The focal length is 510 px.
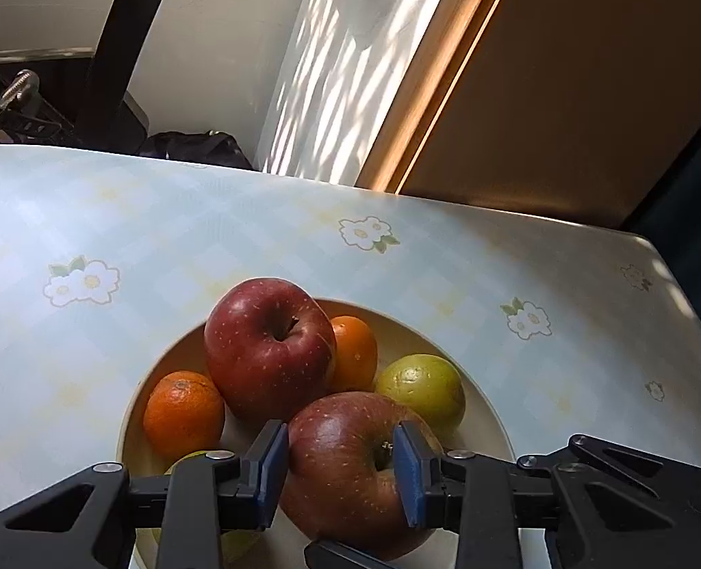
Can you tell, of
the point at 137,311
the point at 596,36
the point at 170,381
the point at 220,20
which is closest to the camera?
the point at 170,381

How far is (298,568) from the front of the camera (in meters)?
0.201

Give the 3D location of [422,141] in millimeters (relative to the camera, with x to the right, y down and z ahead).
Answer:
(61, -122, 421)

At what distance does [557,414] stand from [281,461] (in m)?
0.250

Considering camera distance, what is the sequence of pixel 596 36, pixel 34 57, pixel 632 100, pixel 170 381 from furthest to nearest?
pixel 34 57 > pixel 632 100 > pixel 596 36 > pixel 170 381

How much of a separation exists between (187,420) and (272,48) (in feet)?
2.914

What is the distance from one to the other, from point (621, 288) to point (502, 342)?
19.6 centimetres

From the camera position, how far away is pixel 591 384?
34.8 centimetres

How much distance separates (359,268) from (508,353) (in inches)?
4.66

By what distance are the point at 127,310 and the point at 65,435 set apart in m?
0.081

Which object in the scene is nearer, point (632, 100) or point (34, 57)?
point (632, 100)

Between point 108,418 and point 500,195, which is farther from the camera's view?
point 500,195

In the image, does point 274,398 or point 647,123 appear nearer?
point 274,398

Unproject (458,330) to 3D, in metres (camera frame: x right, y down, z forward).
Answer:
(0.072, 0.031, 0.338)

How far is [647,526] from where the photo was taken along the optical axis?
0.073 meters

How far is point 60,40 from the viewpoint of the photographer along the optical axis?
0.763 metres

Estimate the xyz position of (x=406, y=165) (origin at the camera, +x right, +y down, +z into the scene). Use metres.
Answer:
(0.049, -0.106, 0.444)

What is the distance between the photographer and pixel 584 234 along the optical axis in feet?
1.620

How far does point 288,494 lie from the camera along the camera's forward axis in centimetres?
15.1

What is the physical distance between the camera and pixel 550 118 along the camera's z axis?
0.416m

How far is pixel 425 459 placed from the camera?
11.6 centimetres

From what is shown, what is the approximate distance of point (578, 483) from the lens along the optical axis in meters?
0.087

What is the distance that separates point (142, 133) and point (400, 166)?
0.474 m
